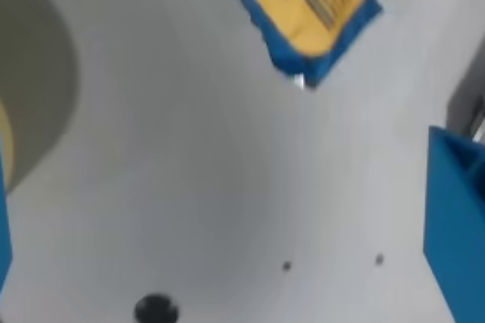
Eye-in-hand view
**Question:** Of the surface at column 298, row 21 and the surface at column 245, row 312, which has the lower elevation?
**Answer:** the surface at column 245, row 312

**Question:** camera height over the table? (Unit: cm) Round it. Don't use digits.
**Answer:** thirty-five centimetres

